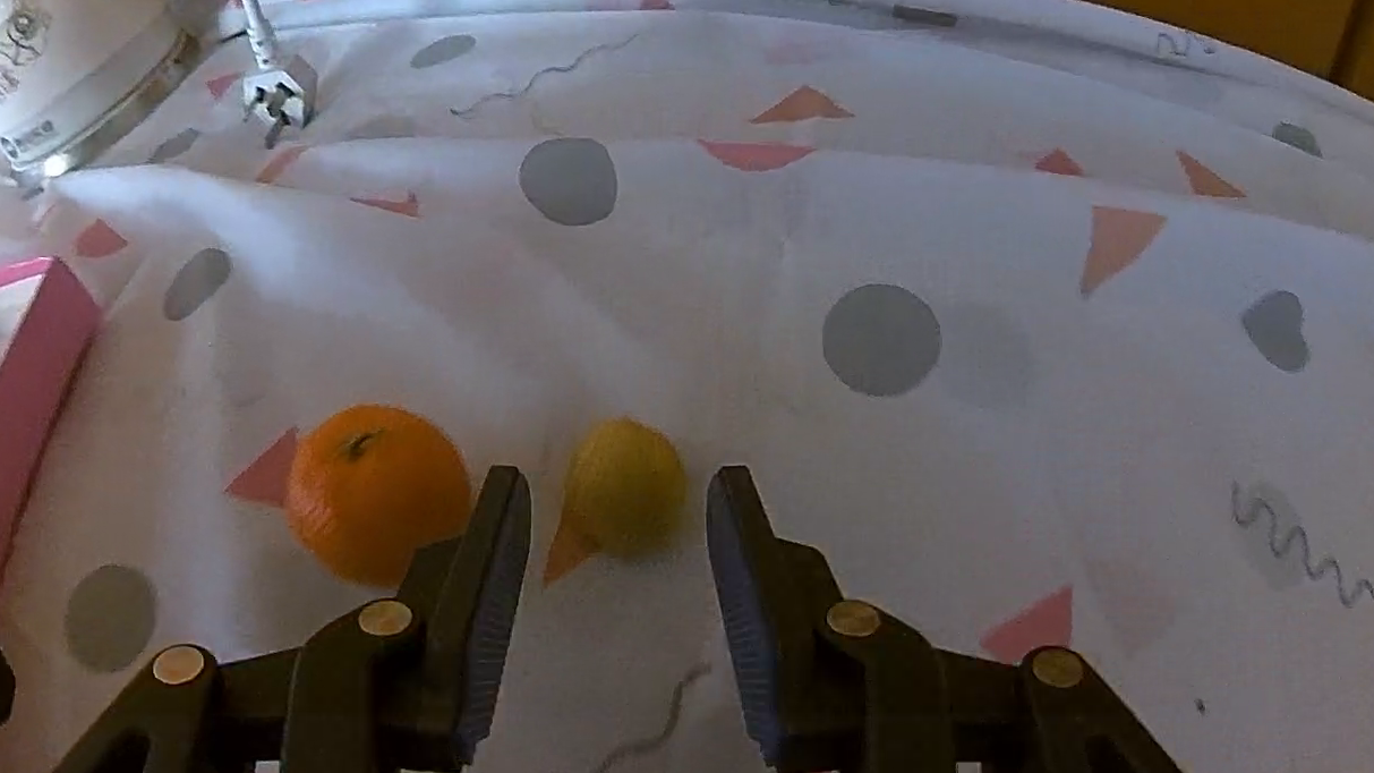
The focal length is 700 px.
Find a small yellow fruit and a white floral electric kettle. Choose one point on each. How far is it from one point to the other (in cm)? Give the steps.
Small yellow fruit: at (622, 487), depth ≈ 13.4 cm
White floral electric kettle: at (50, 22), depth ≈ 25.6 cm
Difference in the image plane ≈ 35.3 cm
Depth difference = 25.6 - 13.4 = 12.2 cm
Total distance = √(difference in the image plane² + depth difference²) = √(35.3² + 12.2²) = 37.3 cm
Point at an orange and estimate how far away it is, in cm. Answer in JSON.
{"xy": [377, 487], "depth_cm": 12.2}
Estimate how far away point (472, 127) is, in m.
0.246
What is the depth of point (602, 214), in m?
0.200
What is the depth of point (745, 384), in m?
0.164
